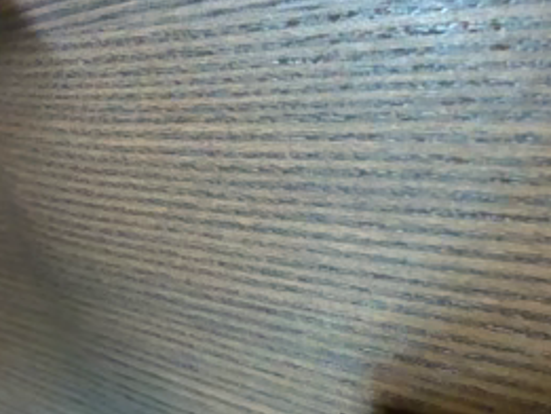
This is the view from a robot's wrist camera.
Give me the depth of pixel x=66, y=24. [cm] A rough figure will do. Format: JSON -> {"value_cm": 11}
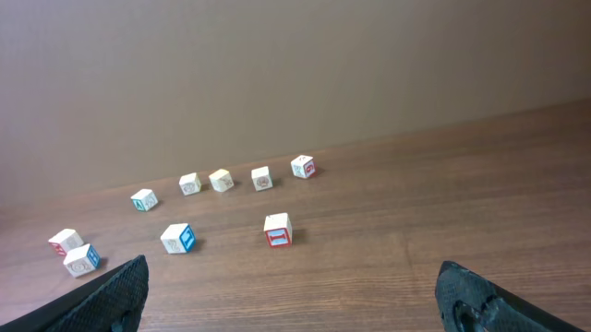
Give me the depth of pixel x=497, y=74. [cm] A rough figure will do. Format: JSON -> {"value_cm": 54}
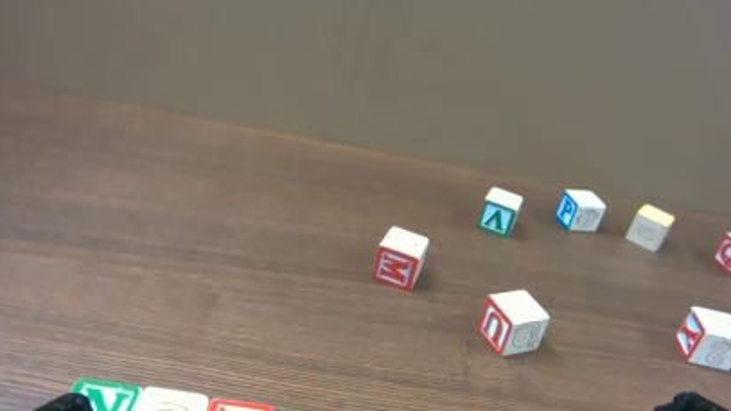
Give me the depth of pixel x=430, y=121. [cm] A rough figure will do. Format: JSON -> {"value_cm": 60}
